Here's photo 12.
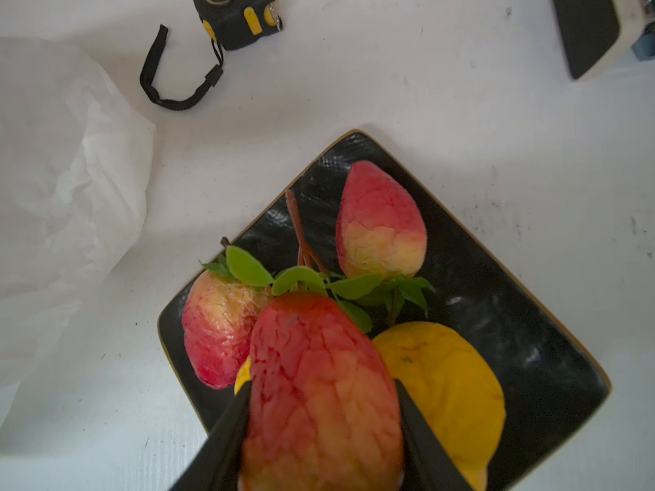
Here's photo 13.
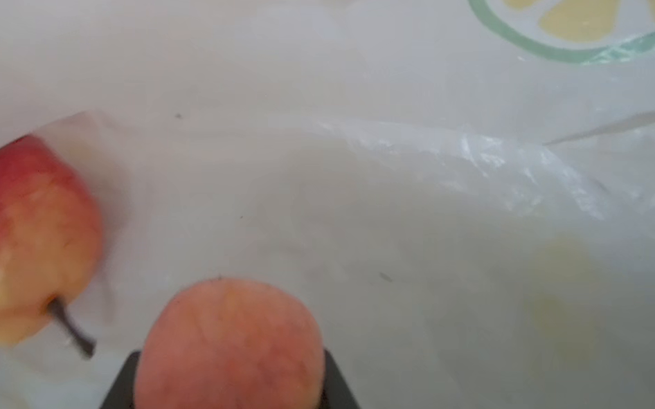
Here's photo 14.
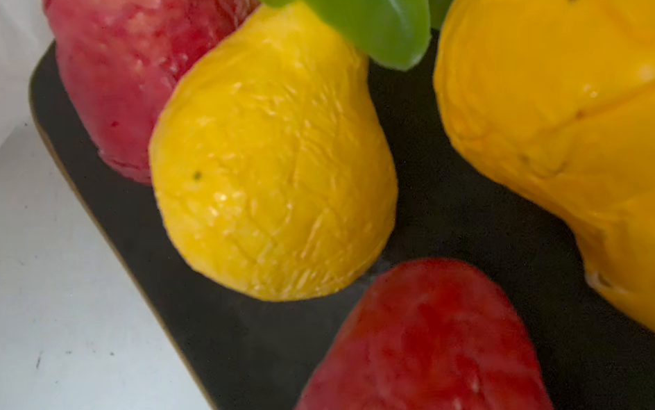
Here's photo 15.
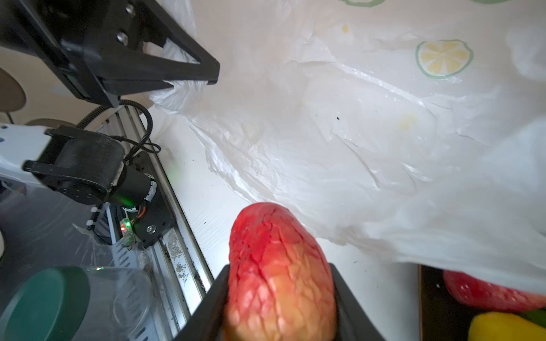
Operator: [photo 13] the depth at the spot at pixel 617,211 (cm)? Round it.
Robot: 18 centimetres.
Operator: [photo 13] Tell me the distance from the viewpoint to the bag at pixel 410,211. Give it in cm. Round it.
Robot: 17 centimetres.
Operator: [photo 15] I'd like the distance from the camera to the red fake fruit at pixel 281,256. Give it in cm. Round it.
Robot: 7 centimetres.
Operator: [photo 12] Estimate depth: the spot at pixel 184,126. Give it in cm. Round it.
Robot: 24 centimetres.
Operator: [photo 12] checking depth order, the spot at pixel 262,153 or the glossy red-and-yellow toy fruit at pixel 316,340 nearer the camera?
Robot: The glossy red-and-yellow toy fruit at pixel 316,340.
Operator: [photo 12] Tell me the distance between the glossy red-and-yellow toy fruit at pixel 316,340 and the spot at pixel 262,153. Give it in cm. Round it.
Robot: 18 centimetres.
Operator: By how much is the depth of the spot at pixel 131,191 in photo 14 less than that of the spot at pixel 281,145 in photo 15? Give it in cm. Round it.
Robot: 18 centimetres.
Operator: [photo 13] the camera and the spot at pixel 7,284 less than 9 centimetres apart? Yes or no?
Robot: No.
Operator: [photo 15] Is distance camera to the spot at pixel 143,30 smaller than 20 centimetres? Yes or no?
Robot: Yes.
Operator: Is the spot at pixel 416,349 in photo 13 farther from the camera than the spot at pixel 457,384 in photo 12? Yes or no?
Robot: Yes.
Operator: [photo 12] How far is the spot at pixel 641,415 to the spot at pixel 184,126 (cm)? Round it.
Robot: 36 centimetres.
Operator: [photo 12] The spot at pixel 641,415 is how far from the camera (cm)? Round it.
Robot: 15 centimetres.
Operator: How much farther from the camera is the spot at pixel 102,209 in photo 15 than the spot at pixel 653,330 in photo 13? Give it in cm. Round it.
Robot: 21 centimetres.
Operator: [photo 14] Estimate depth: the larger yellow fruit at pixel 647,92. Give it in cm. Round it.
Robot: 5 centimetres.
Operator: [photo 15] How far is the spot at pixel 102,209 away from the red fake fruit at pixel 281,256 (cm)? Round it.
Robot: 47 centimetres.
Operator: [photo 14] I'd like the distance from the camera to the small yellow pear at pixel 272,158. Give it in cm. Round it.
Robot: 9 centimetres.
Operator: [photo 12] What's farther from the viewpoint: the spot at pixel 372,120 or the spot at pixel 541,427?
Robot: The spot at pixel 372,120.
